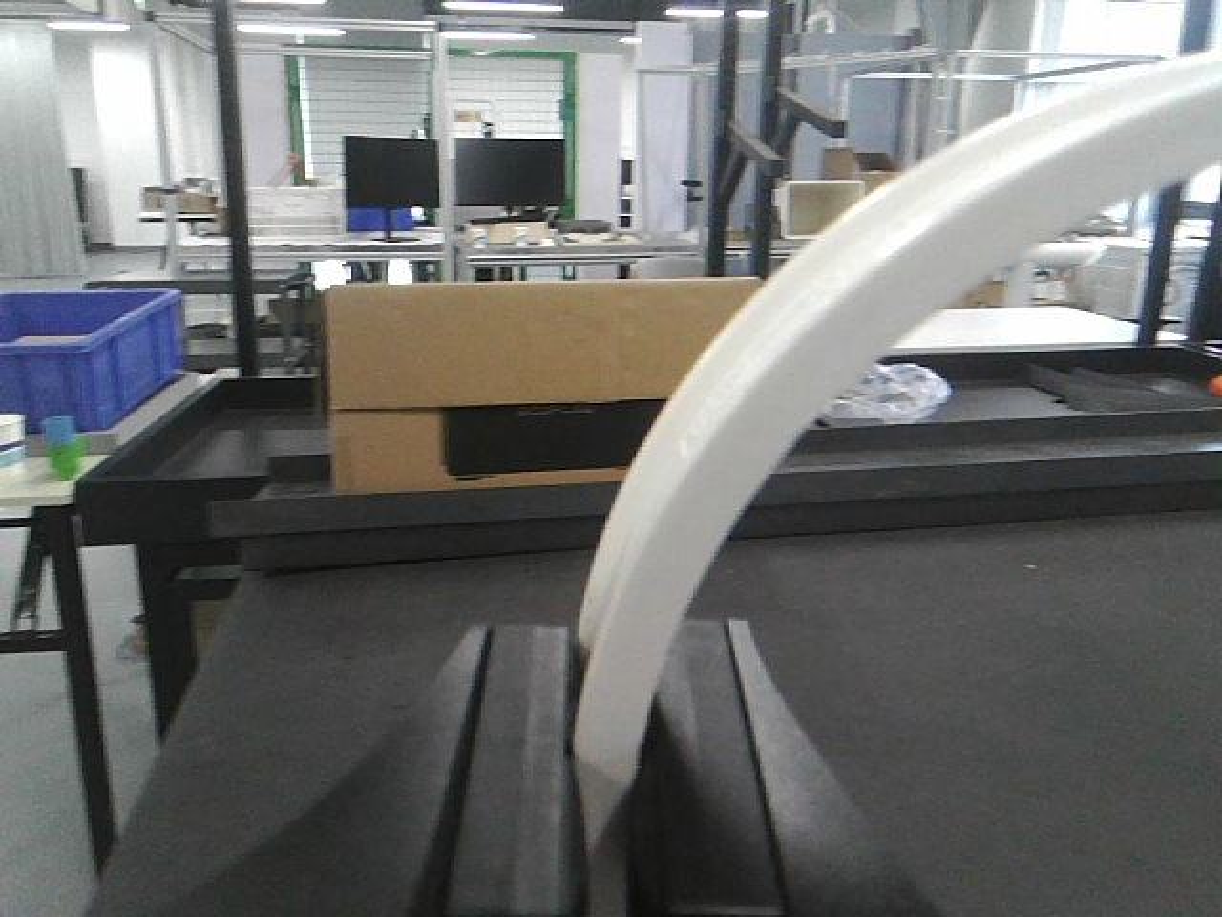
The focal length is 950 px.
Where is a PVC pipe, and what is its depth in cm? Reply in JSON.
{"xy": [764, 365], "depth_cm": 8.1}
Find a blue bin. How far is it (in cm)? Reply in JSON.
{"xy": [86, 352], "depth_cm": 140.1}
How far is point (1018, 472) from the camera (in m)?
1.055
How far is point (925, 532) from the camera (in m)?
1.055
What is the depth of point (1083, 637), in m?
0.839
